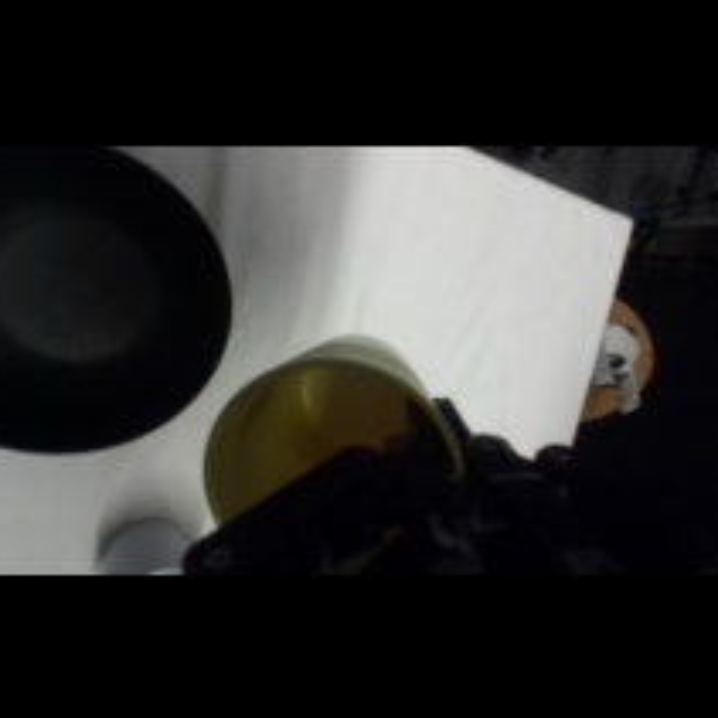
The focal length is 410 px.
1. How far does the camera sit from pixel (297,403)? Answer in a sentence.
The depth of pixel (297,403) is 19.0 centimeters.
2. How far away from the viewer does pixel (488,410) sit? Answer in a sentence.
The range from the camera to pixel (488,410) is 50.2 centimeters.
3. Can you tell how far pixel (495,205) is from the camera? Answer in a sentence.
Seen from the camera, pixel (495,205) lies at a depth of 44.3 centimeters.
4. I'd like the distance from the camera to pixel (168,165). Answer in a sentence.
Pixel (168,165) is at a depth of 29.0 centimeters.
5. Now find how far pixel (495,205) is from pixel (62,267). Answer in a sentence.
The straight-line distance between pixel (62,267) and pixel (495,205) is 39.4 centimeters.
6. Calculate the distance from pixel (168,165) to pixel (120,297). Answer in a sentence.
The Euclidean distance from pixel (168,165) to pixel (120,297) measures 9.8 centimeters.
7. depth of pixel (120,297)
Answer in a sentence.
The z-distance from the camera to pixel (120,297) is 28.9 centimeters.
